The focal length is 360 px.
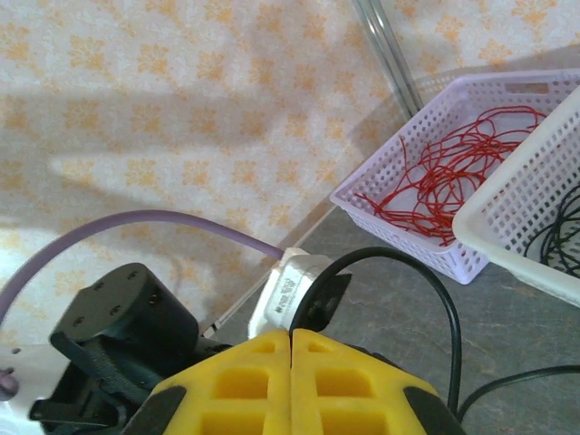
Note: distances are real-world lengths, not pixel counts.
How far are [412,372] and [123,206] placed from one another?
516 millimetres

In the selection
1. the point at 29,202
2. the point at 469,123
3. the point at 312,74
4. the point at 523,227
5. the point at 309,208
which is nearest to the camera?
the point at 523,227

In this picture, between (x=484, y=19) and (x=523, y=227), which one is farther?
(x=484, y=19)

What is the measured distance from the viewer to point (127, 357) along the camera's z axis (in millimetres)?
199

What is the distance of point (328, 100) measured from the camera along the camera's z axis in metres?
0.735

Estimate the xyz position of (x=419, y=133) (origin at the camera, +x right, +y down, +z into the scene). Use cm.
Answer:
(22.5, -14.5, 63.2)

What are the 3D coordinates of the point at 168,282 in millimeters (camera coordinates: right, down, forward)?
(-242, 131, 682)

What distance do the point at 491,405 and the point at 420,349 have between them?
0.295 ft

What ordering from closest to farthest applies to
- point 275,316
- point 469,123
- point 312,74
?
point 275,316, point 469,123, point 312,74

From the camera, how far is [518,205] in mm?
397

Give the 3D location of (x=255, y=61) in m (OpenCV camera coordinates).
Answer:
(-0.071, -0.281, 0.646)

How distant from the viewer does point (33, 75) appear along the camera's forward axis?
0.506 m

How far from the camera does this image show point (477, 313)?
0.405 meters

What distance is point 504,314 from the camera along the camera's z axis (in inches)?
15.24

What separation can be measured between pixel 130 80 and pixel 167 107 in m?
0.068

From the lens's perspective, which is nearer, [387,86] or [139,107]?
[139,107]

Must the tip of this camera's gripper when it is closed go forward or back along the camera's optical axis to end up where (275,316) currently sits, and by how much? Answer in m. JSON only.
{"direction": "forward", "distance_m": 0.101}

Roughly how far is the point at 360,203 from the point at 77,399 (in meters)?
0.475

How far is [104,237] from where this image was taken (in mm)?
609

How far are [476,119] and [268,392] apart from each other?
28.02 inches

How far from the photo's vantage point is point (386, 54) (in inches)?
29.45

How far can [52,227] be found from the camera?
1.866 feet

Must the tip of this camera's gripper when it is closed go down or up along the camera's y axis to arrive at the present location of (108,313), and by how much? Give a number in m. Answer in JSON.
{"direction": "down", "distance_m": 0.021}

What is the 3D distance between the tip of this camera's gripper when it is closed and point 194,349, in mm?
158

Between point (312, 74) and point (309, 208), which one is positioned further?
point (309, 208)

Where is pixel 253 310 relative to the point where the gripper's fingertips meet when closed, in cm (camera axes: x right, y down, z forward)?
(-7.3, 13.6, 54.0)

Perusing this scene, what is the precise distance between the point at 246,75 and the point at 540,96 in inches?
18.96
